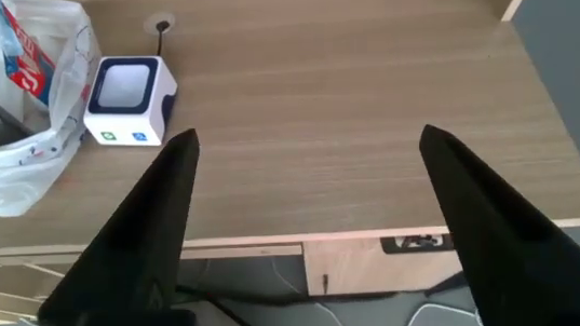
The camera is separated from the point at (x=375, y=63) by 525 mm.
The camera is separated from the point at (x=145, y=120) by 440 mm.
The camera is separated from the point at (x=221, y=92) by 509 mm.
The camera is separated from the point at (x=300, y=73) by 521 mm.
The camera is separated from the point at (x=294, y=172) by 445 mm.
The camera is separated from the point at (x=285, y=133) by 472 mm.
